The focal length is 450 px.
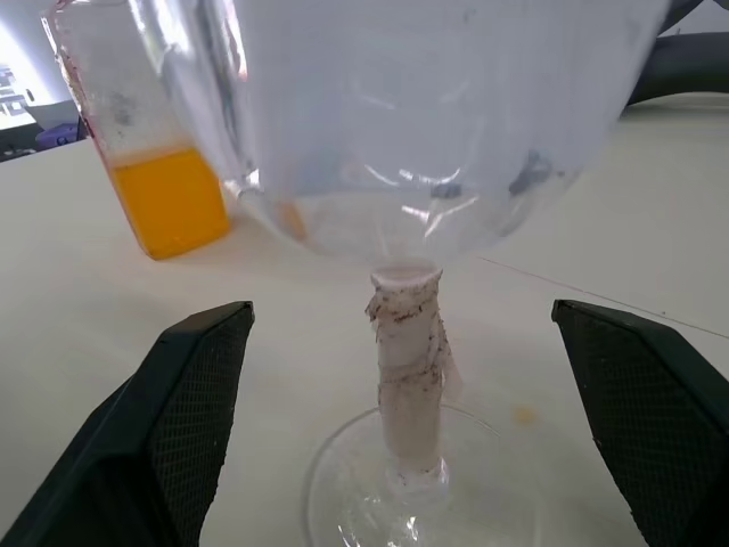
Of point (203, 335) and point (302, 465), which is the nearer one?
point (203, 335)

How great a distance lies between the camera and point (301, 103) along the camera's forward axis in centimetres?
6.4

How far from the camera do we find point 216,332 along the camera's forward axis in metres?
0.079

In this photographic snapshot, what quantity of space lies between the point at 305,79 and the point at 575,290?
189mm

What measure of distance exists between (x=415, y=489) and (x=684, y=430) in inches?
3.50

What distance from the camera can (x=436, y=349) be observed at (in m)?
0.093

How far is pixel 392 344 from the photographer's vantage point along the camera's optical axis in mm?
90

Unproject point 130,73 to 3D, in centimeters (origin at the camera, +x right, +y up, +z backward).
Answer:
(-12.1, 10.6, -23.7)

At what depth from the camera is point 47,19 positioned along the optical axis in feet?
0.699

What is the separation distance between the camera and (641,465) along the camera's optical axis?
7.0 cm

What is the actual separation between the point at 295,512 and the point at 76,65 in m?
0.236

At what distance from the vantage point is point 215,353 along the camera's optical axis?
0.078 meters

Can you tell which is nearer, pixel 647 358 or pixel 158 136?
pixel 647 358

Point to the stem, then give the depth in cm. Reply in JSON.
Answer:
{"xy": [409, 375], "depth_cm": 9.3}

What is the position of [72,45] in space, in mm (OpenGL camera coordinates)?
(-142, 113, -221)

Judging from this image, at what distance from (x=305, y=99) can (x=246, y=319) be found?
0.176ft

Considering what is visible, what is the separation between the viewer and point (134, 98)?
244 millimetres

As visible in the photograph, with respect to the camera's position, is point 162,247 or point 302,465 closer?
point 302,465
